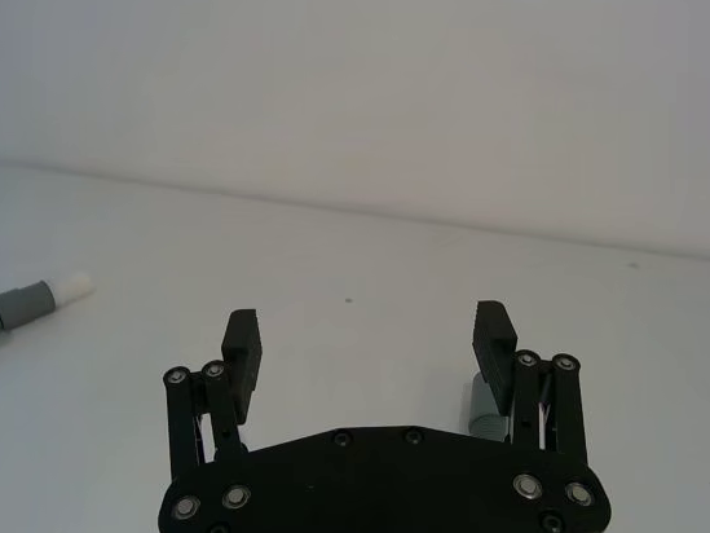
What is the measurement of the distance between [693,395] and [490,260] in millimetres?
177

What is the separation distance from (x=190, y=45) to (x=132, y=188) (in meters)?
0.18

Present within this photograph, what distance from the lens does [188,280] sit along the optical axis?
0.45 m

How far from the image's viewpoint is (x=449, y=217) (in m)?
0.51

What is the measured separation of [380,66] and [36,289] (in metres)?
0.34

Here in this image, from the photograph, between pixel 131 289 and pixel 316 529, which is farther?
pixel 131 289

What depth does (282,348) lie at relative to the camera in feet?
1.18

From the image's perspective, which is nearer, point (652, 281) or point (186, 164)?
point (652, 281)

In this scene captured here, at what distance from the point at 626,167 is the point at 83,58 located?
1.859 feet

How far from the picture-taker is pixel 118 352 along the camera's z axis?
1.193 feet

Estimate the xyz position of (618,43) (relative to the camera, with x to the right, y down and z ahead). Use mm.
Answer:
(203, -171, 386)

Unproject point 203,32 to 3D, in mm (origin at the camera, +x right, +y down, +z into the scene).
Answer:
(-150, -231, 493)

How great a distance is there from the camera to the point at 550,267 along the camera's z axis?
0.43 metres

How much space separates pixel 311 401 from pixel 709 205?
0.37m

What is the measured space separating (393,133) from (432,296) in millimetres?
172

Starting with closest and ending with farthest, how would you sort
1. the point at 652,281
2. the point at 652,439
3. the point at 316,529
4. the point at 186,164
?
the point at 316,529, the point at 652,439, the point at 652,281, the point at 186,164

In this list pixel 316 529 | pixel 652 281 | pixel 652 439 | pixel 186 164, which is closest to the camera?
pixel 316 529

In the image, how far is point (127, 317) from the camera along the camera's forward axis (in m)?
0.40

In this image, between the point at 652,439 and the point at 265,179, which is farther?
the point at 265,179

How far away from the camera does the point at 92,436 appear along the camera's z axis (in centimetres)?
29.6

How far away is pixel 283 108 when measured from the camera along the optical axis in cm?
50.8

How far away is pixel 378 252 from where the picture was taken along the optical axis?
46.7 cm

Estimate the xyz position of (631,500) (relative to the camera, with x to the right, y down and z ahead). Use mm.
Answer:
(141, 119, 262)
